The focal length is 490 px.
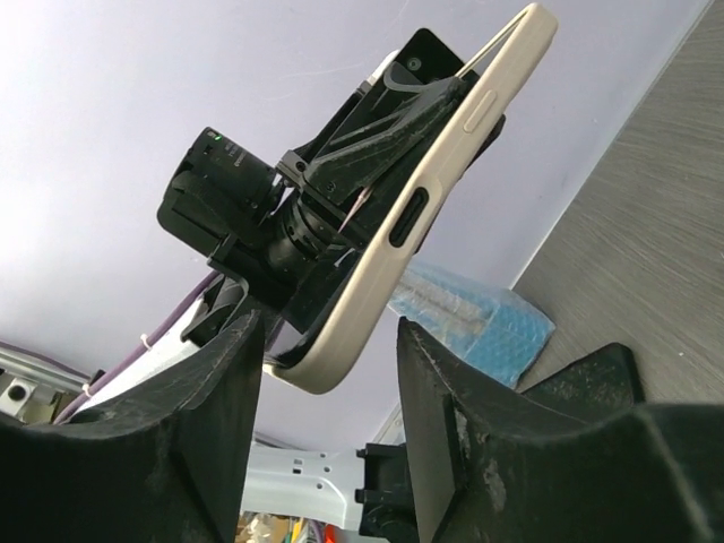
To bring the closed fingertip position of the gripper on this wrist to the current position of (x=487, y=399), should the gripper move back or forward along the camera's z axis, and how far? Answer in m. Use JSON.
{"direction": "back", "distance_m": 0.064}

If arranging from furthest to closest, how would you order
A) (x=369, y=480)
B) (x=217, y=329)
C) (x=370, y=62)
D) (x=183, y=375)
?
(x=370, y=62) → (x=369, y=480) → (x=217, y=329) → (x=183, y=375)

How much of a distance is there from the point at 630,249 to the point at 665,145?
0.121m

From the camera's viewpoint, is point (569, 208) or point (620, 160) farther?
point (569, 208)

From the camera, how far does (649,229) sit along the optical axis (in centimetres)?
49.5

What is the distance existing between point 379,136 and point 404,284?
14.59 inches

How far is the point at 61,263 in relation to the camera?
0.700 metres

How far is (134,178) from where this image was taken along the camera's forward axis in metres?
0.662

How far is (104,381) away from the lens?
0.415 m

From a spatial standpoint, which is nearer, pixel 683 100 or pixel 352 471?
pixel 352 471

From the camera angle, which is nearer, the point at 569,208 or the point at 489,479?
the point at 489,479

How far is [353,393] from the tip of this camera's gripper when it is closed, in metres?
0.705

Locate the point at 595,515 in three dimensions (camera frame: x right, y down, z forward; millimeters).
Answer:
(19, 20, 41)

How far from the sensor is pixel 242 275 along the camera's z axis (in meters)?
0.322

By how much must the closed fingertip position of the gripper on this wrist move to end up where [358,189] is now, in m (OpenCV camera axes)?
(0.009, -0.052, 0.059)

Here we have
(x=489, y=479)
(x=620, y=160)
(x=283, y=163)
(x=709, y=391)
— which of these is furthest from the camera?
(x=620, y=160)

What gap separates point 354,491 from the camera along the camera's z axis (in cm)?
46.0

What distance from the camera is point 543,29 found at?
160mm

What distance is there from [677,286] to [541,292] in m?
0.185

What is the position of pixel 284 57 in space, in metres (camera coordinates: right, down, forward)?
(-0.100, -0.274, 0.621)

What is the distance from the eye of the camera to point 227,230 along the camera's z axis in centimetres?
31.0

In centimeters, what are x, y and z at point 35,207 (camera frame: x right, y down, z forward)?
(-46.2, -9.0, 66.5)

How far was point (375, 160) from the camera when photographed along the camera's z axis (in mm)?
194

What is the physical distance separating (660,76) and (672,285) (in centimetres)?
29.2

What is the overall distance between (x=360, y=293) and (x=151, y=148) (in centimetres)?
62.1

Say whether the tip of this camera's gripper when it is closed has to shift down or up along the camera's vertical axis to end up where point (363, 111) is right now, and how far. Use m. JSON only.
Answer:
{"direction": "up", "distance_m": 0.097}

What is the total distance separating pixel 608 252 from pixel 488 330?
152mm
